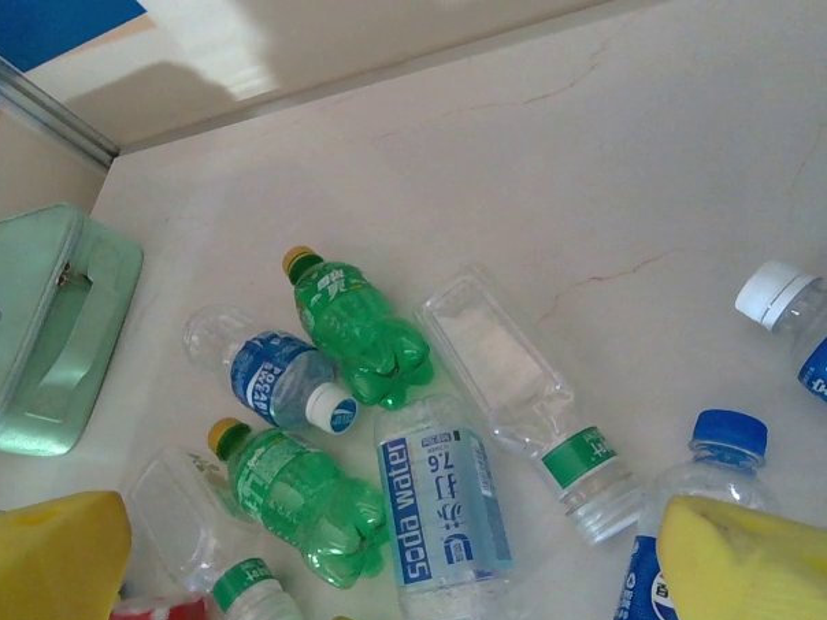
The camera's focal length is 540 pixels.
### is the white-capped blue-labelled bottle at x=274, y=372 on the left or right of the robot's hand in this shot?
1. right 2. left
2

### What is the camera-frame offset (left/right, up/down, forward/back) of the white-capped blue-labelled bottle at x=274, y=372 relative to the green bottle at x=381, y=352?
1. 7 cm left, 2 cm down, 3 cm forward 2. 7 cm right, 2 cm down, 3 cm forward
1

